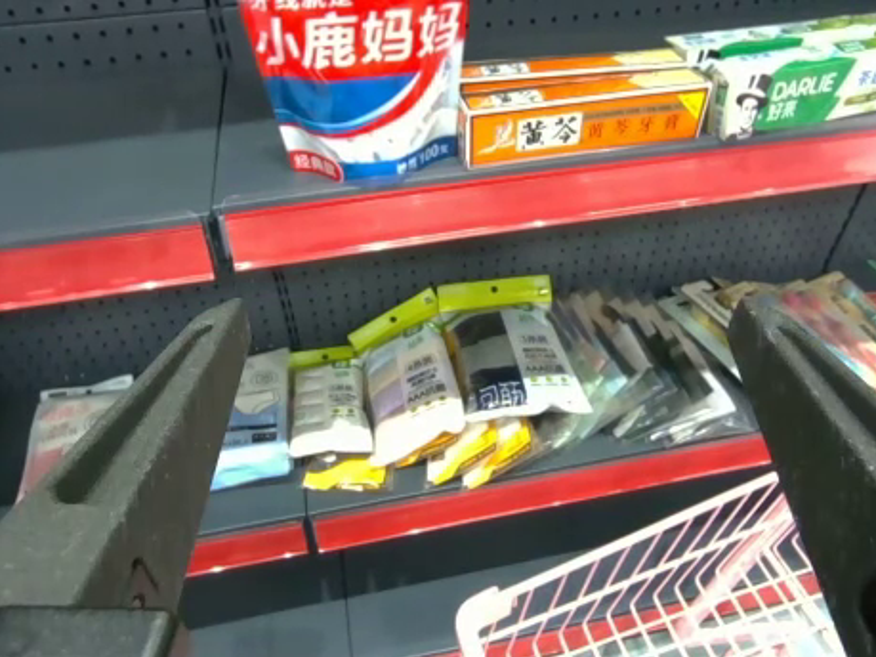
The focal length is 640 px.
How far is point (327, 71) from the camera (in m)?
0.40
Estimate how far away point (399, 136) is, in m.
0.43
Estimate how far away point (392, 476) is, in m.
0.77
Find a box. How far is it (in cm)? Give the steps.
Location: (605, 113)
Edges: (458, 132), (706, 100)
Size in the image = sqrt((706 - 458)**2 + (132 - 100)**2) = 250 px
Real size ~ 18.9 cm
Depth = focal length * real size / size in the image = 640 * 18.9 / 250 = 48.4 cm
